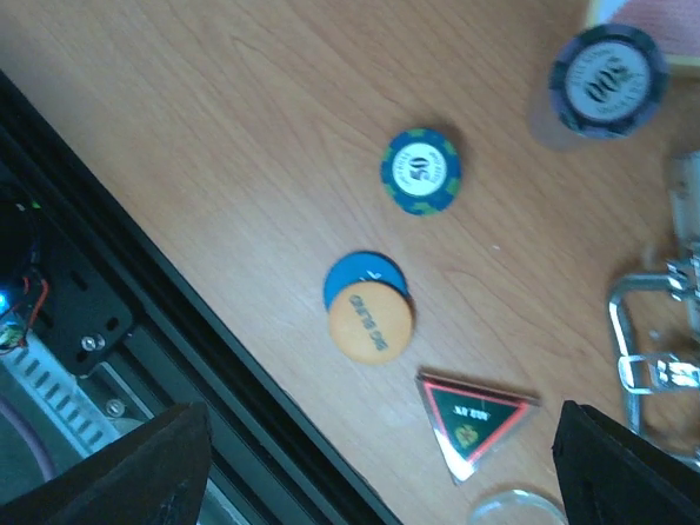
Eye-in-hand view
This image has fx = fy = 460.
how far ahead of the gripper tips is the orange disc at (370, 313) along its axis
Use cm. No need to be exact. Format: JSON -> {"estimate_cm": 15}
